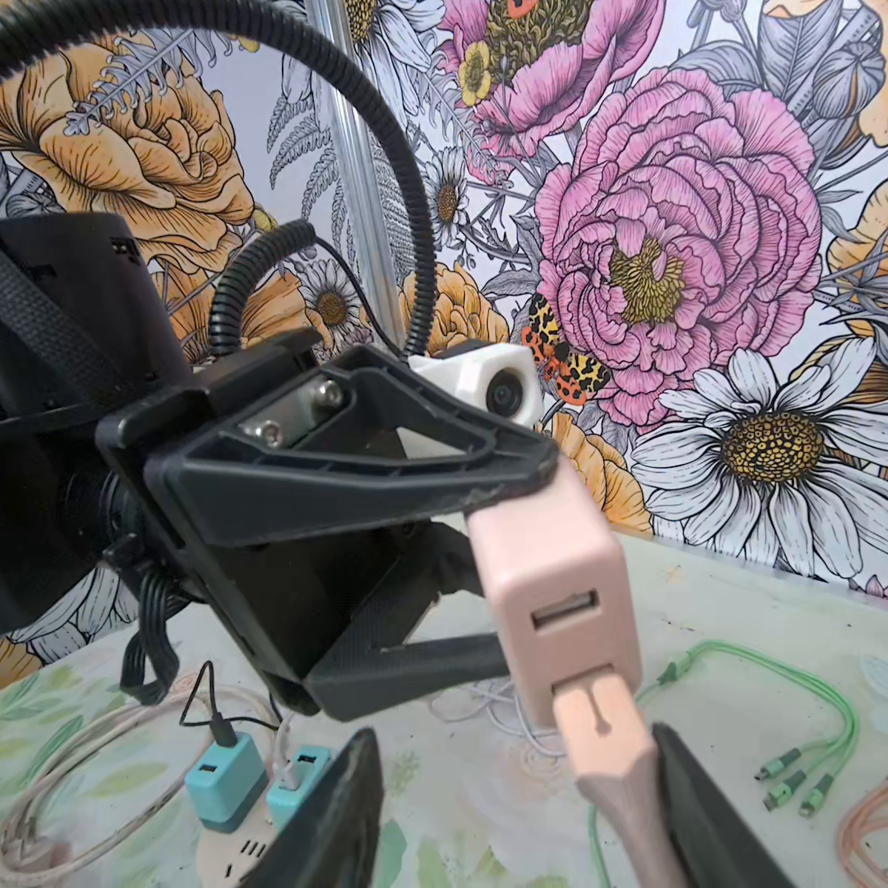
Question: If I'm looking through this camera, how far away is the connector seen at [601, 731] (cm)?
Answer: Approximately 8.8 centimetres

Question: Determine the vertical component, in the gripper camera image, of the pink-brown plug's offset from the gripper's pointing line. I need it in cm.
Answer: 3.1 centimetres up

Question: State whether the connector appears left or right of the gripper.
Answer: Right

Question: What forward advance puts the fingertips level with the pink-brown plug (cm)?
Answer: Approximately 0.7 centimetres

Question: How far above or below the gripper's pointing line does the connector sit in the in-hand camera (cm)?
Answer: 0.9 centimetres up

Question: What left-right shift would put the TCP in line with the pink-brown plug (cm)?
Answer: 0.5 centimetres to the right

